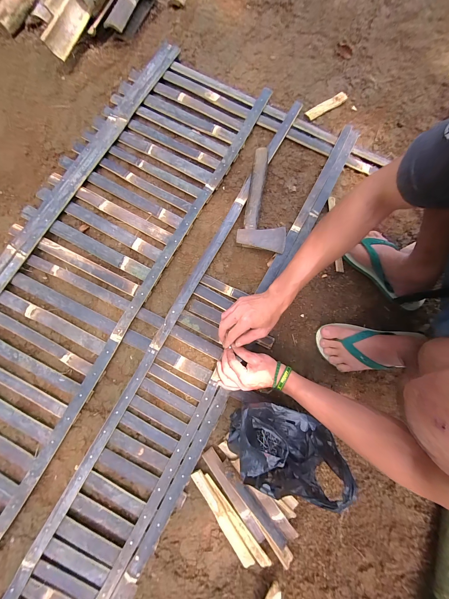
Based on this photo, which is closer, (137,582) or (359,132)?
(137,582)

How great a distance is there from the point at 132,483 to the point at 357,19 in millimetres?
1464

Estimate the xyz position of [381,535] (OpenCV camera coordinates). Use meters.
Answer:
(0.344, 0.515, 0.481)

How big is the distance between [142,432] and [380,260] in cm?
68.0

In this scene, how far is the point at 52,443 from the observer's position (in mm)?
463

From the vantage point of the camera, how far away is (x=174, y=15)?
71.5cm

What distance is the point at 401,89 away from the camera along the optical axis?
0.69 metres

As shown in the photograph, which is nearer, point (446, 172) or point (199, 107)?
point (446, 172)

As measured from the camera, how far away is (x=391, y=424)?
334 mm

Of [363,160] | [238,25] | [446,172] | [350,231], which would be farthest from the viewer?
[238,25]

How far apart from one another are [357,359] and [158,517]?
0.54m

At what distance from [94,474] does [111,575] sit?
0.580 ft

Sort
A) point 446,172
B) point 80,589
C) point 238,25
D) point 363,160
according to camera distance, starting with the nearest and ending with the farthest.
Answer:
point 446,172 → point 80,589 → point 363,160 → point 238,25

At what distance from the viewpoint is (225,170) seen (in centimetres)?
59.3

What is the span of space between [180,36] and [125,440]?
115.6cm

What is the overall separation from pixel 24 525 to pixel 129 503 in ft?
0.74

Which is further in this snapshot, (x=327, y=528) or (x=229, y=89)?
(x=229, y=89)

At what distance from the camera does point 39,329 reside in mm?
531

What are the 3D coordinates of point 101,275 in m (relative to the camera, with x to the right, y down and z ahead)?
(-0.308, -0.060, 0.551)

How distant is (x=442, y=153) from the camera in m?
0.24

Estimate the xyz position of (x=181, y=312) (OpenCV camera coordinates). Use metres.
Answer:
(-0.104, 0.032, 0.528)

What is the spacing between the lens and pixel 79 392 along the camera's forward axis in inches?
19.02

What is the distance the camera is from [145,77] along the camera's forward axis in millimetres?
642
